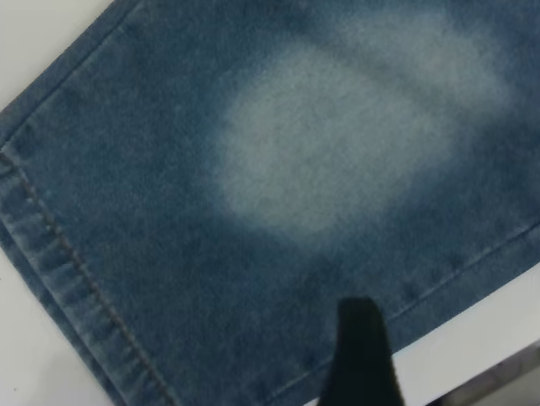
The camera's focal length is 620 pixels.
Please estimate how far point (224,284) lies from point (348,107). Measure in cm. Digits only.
10.0
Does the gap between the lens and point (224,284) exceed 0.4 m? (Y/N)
N
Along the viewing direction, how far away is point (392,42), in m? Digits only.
0.289
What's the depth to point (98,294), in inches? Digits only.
10.7
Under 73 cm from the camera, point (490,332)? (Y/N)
Y
